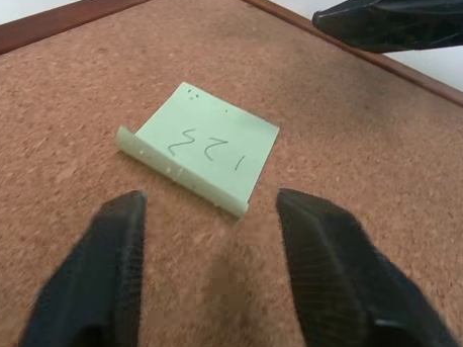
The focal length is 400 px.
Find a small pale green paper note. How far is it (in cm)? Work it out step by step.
Pixel: (205, 146)
Edge pixels: (153, 115), (260, 173)
Size in pixels = √((260 − 153)² + (173 − 115)²) = 122 px
Actual size ≈ 5.0 cm
Distance from the camera = focal length × actual size / size in pixels = 400 × 5.0 / 122 = 16.4 cm
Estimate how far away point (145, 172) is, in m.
0.14
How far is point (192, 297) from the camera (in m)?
0.11
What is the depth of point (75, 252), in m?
0.09
